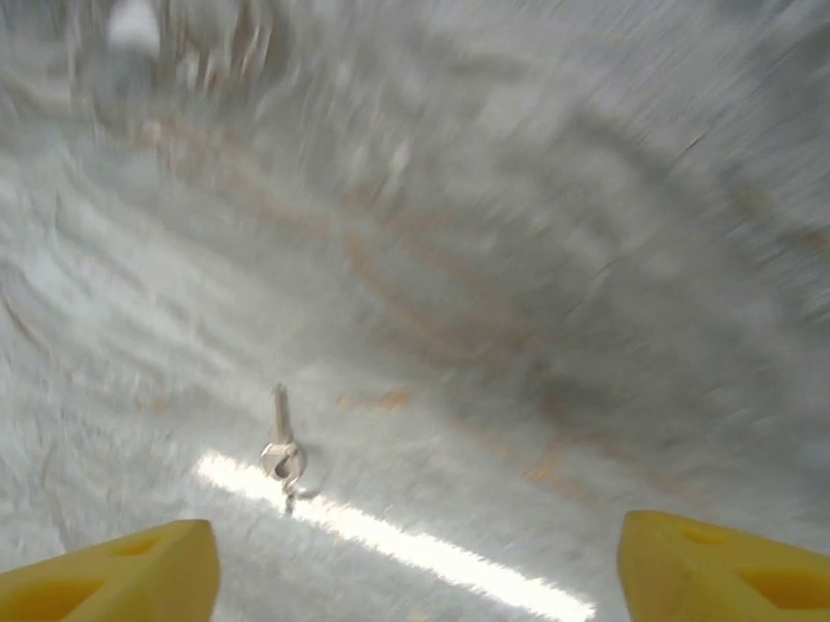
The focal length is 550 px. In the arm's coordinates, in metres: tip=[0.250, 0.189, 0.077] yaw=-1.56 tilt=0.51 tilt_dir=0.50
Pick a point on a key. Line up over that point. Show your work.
Key: at (285, 446)
Going straight down, the gripper lands at: (475, 458)
Error right in the image ≈ -0.060 m
Error up in the image ≈ 0.002 m
Image right, in the arm's axes = (cos(yaw), sin(yaw)) = (cos(-1.56), sin(-1.56)) = (0.011, -1.000)
Image up, in the arm's axes = (-sin(yaw), cos(yaw)) = (1.000, 0.011)
Move = error right × image right + error up × image up = -0.060 × (0.011, -1.000) + 0.002 × (1.000, 0.011) = (0.001, 0.060) m
Target = tip + move = (0.250, 0.189) + (0.001, 0.060) = (0.251, 0.249) m
Distance to move = √(0.001² + 0.060²) = 0.060 m
Lined up already (within 0.02 m)? 0.060 ≥ 0.02, so no
